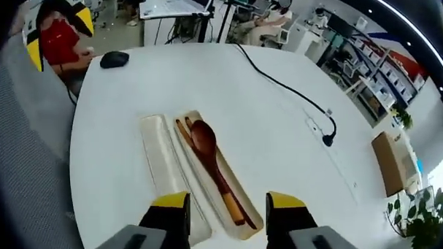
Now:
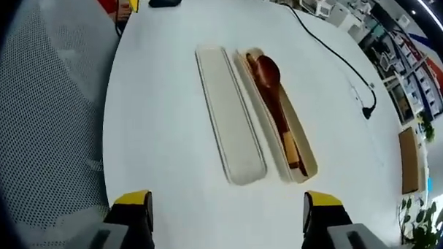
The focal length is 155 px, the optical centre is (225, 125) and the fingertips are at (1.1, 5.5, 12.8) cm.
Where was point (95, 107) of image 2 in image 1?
[63, 163]
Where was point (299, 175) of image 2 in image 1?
[247, 230]
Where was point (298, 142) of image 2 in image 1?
[241, 200]
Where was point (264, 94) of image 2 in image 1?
[202, 161]
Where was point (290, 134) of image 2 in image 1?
[230, 195]
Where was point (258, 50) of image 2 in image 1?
[196, 113]
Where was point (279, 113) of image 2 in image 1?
[217, 177]
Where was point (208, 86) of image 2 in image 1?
[149, 159]
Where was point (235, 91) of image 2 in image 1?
[174, 161]
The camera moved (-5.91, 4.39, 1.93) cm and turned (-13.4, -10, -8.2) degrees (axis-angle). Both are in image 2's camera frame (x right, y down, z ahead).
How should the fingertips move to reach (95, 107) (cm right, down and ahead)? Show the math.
Same point in image 1: (63, 163)
Lens distortion: too large to triangulate
Estimated depth: about 19.1 cm
Right of the camera: about -21.7 cm
Down from the camera: about -3.0 cm
Offset = (right, down, depth) - fingertips = (-21.7, -3.0, 19.1) - (1.1, 5.5, 12.8) = (-22.8, -8.5, 6.3) cm
Would closing now pinch that exact spot? no
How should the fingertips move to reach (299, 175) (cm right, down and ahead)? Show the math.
Same point in image 1: (247, 230)
Lens distortion: too large to triangulate
Estimated depth: about 18.7 cm
Right of the camera: about 10.2 cm
Down from the camera: about 6.9 cm
Offset = (right, down, depth) - fingertips = (10.2, 6.9, 18.7) - (1.1, 5.5, 12.8) = (9.1, 1.4, 5.9) cm
Would closing now pinch that exact spot? no
